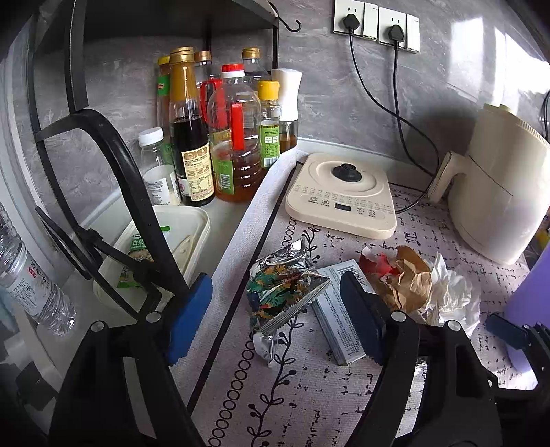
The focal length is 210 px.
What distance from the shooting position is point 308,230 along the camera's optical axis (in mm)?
301

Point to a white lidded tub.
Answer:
(172, 247)

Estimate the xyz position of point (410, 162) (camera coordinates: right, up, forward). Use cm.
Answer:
(31.0, 13.2, 39.9)

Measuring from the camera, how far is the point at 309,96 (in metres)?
0.391

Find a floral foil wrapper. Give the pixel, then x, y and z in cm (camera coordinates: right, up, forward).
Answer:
(285, 289), at (1.0, -6.2, 18.4)

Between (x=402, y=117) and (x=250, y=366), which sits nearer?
(x=250, y=366)

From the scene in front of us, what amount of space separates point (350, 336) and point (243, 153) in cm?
26.9

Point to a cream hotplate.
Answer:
(340, 196)

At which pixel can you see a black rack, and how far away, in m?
(113,165), 0.074 m

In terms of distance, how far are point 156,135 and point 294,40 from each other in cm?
32.9

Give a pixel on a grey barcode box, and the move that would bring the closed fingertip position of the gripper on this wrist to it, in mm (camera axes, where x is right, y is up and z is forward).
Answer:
[338,330], offset (58, -65, 37)

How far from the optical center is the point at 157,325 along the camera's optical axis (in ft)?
0.212

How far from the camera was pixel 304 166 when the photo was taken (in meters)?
0.391

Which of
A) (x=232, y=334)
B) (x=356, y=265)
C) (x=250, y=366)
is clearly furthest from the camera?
(x=356, y=265)

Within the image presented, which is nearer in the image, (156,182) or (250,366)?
(250,366)

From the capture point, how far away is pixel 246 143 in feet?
0.956

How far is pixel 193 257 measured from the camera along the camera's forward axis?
23.1 centimetres

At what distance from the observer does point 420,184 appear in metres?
0.403

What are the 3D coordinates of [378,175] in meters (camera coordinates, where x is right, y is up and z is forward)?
(0.208, 0.089, 0.381)

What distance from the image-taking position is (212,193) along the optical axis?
343mm

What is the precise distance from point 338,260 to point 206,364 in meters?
0.196

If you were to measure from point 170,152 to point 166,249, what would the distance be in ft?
0.764
